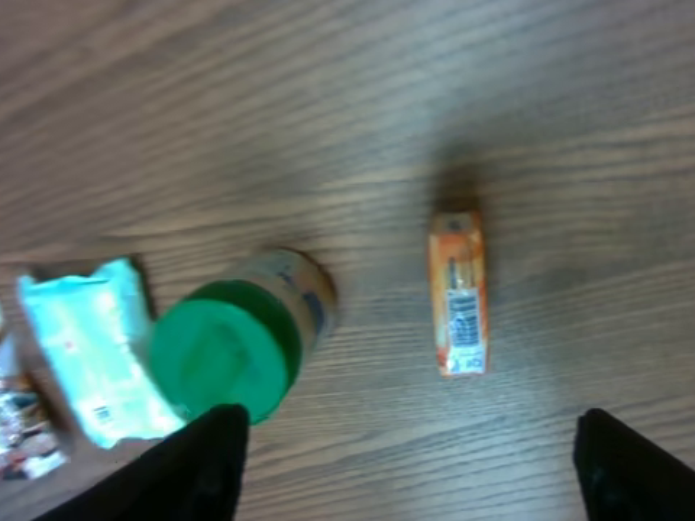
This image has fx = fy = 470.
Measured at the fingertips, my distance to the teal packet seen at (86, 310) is 265 millimeters.
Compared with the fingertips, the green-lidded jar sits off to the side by 77 millimeters left.
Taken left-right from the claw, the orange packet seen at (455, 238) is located 17 millimeters right.
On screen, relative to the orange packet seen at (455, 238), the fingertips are lower.
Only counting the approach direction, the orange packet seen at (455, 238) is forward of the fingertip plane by 123 millimeters.
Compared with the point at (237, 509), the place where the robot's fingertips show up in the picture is higher.
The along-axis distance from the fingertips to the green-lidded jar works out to 96 millimeters.
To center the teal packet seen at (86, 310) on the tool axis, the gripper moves 195 millimeters left and 71 millimeters down.
